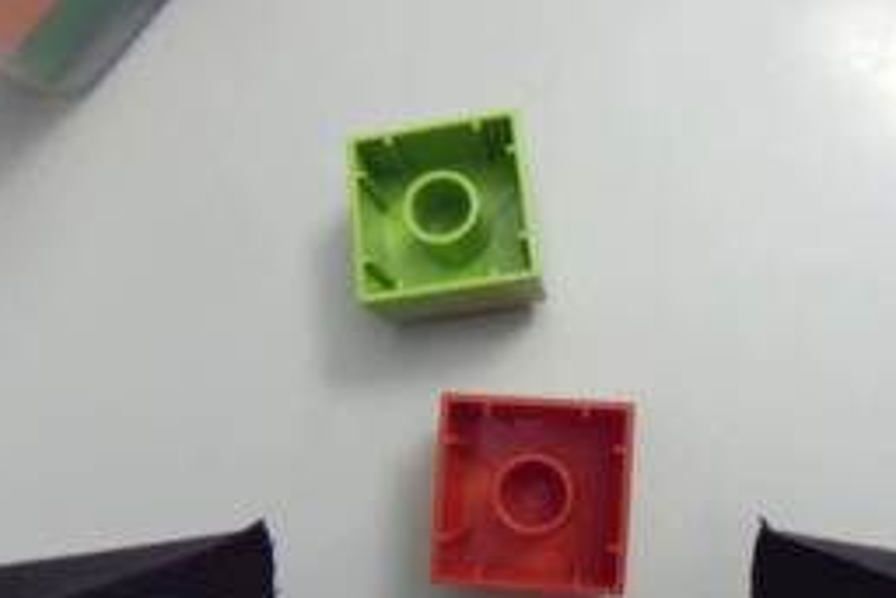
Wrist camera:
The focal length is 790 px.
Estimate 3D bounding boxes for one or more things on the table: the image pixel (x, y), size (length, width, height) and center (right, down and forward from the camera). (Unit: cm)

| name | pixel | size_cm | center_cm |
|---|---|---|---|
| red toy block | [530, 494] | [3.3, 3.2, 2.1] | [1.5, 3.4, 13.5] |

